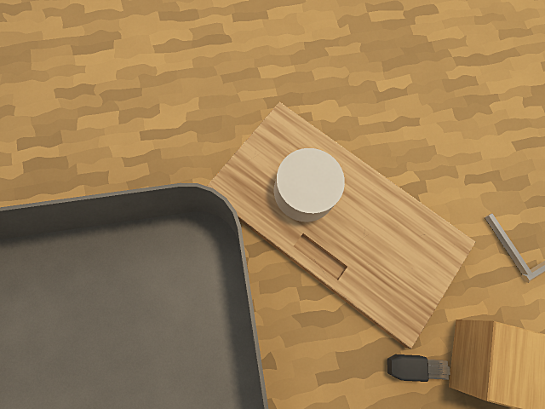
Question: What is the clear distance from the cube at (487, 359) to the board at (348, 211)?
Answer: approximately 1.9 cm

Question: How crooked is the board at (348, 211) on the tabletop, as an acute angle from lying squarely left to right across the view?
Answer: approximately 37°

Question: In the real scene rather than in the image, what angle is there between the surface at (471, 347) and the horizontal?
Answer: approximately 90°

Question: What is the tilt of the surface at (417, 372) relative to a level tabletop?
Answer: approximately 0°

